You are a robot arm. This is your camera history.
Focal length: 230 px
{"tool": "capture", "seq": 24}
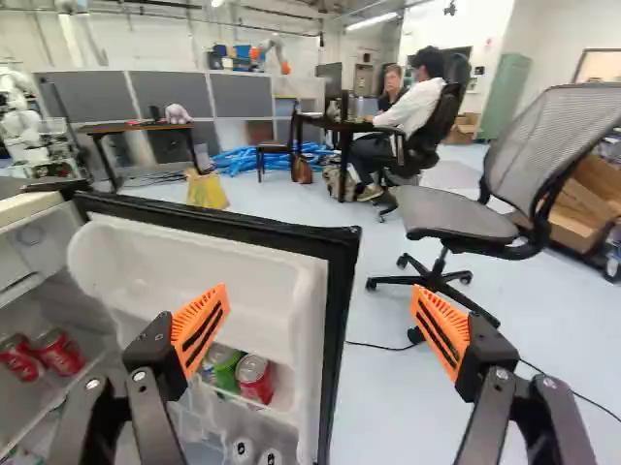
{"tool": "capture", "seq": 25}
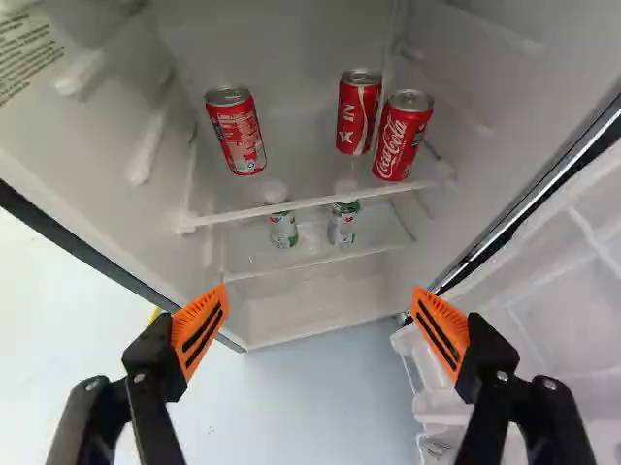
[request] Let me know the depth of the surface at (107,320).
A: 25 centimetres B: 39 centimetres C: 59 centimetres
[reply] C
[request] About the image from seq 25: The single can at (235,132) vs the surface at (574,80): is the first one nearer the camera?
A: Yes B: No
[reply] B
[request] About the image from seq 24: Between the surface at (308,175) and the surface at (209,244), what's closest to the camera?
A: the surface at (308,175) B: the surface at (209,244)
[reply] B
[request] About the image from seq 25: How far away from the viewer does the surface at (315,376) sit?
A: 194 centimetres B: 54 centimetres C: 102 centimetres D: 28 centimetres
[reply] B
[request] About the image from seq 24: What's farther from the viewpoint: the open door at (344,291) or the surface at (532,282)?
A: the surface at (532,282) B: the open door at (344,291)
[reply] A
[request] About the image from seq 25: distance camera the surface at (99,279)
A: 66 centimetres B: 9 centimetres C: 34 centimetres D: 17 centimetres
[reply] A
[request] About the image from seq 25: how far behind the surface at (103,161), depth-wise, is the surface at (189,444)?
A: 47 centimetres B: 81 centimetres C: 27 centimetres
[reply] C
